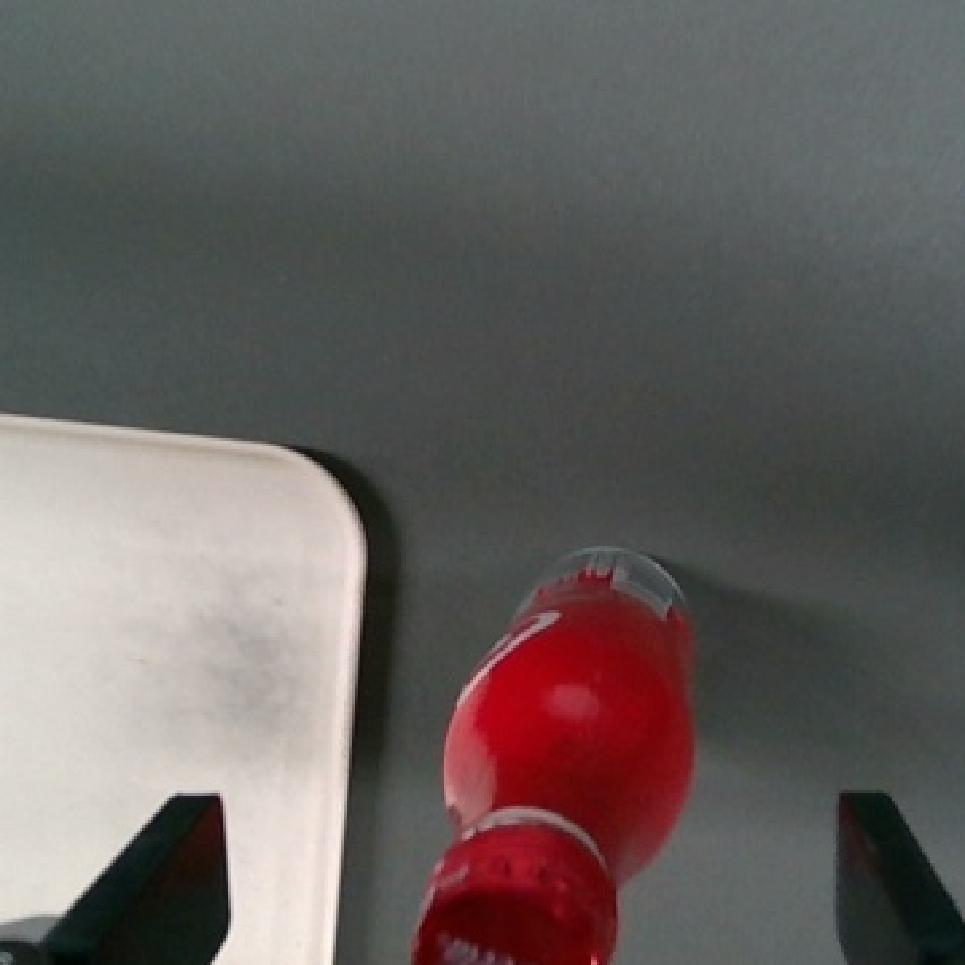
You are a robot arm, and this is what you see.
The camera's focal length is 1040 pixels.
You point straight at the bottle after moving 7 millimetres right and 1 millimetre up.
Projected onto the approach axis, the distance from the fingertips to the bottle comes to 29 millimetres.
